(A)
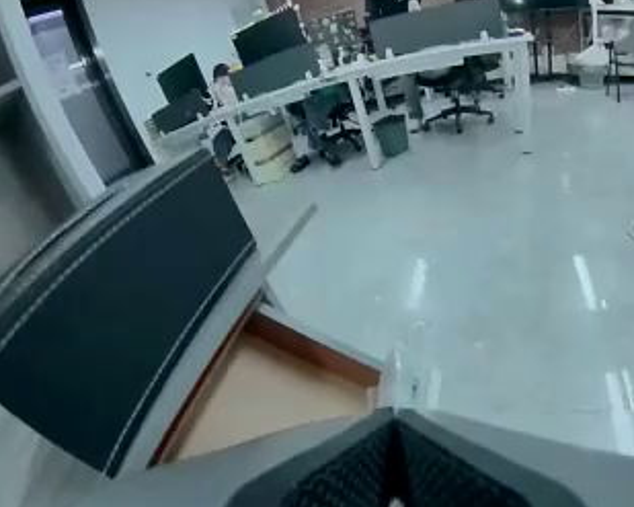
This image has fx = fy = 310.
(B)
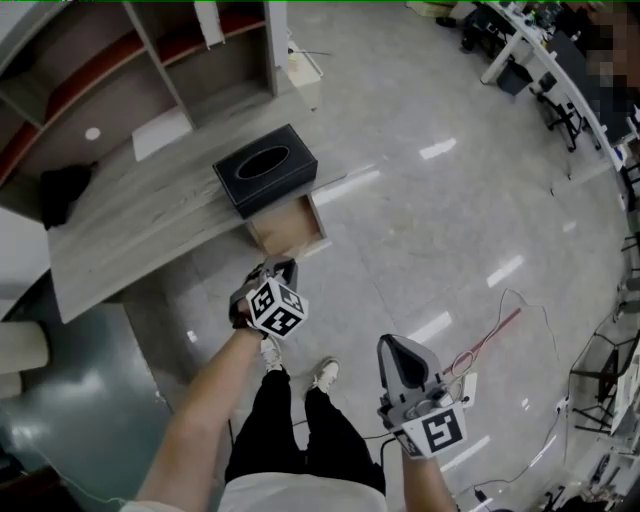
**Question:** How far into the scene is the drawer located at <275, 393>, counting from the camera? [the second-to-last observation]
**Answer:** approximately 0.31 m

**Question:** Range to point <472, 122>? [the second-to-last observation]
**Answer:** approximately 2.61 m

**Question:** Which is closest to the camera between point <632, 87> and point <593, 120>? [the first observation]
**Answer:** point <593, 120>

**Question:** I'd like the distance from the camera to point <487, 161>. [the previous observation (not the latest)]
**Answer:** approximately 1.84 m

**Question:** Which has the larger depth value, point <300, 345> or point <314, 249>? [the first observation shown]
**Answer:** point <314, 249>

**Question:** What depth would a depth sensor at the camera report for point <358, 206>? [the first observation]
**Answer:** approximately 1.97 m

